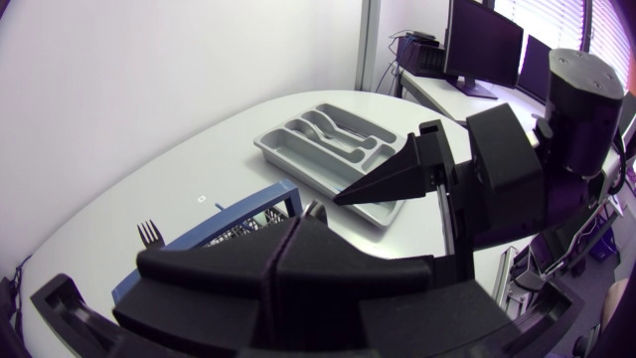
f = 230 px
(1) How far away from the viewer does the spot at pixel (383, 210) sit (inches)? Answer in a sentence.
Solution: The distance between the lens and the spot at pixel (383, 210) is 17.2 in.
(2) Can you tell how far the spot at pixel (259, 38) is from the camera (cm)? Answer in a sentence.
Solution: The distance between the lens and the spot at pixel (259, 38) is 68.9 cm.
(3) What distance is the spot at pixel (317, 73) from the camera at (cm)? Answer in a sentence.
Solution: From where the picture was taken, the spot at pixel (317, 73) is about 100.5 cm away.
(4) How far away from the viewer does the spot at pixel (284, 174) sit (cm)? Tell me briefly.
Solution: The spot at pixel (284, 174) sits 52.3 cm from the camera.
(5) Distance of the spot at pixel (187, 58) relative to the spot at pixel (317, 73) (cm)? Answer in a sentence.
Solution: A straight line from the spot at pixel (317, 73) to the spot at pixel (187, 58) would be 62.4 cm long.
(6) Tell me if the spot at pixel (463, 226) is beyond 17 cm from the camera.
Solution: no
